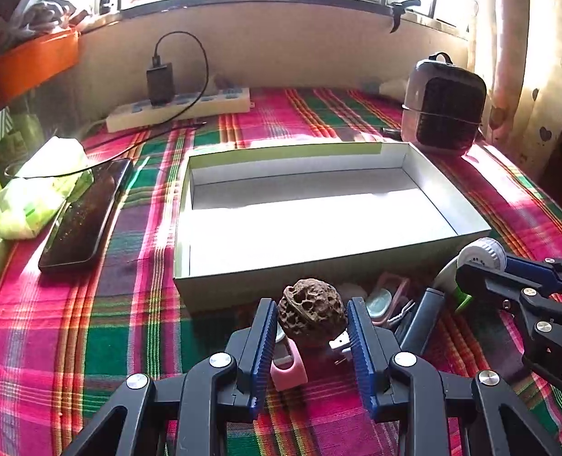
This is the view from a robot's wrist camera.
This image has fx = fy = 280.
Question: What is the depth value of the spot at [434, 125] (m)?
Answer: Roughly 0.314 m

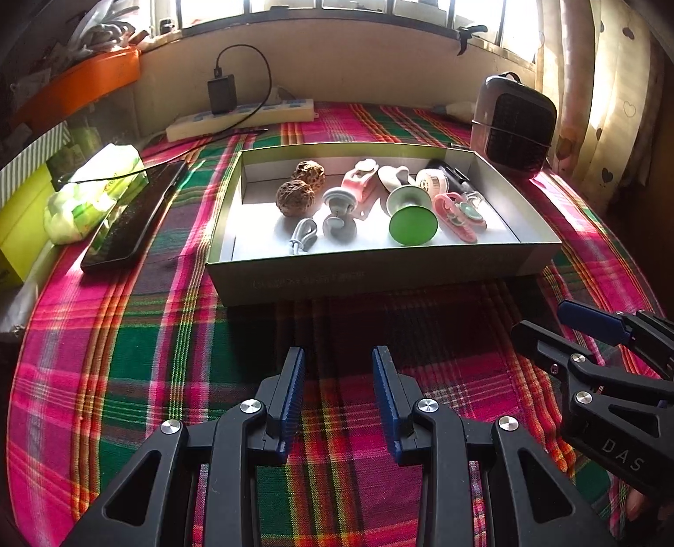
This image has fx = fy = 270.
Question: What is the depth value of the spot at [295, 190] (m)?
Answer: Roughly 0.188 m

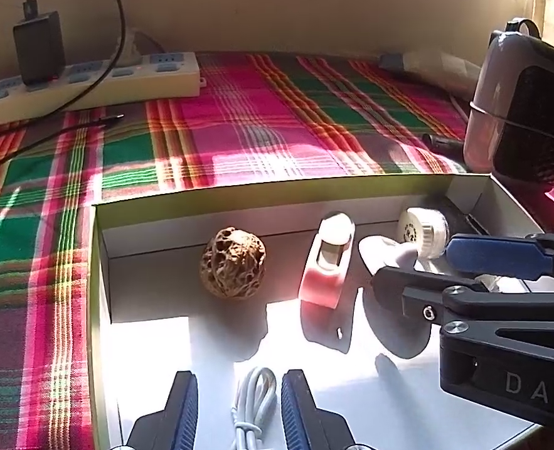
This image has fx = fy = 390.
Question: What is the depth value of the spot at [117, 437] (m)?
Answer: Roughly 0.109 m

